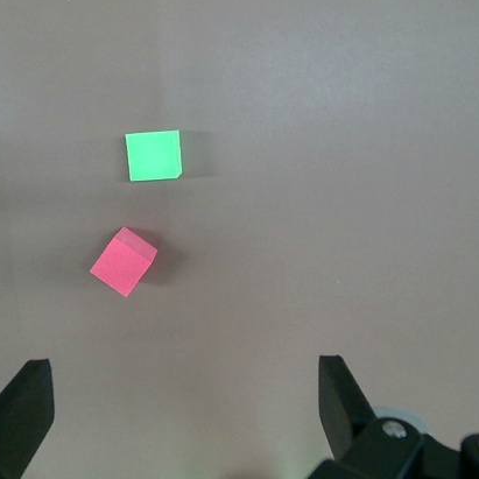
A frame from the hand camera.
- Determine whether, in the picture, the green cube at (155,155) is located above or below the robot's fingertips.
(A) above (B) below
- (A) above
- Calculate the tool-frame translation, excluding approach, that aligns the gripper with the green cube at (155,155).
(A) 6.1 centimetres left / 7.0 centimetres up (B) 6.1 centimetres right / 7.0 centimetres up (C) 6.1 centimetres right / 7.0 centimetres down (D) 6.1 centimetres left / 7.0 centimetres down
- (A) 6.1 centimetres left / 7.0 centimetres up
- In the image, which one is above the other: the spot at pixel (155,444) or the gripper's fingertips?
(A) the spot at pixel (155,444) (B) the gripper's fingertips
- (B) the gripper's fingertips
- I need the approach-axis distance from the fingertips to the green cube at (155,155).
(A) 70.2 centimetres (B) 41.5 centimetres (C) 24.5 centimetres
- (B) 41.5 centimetres
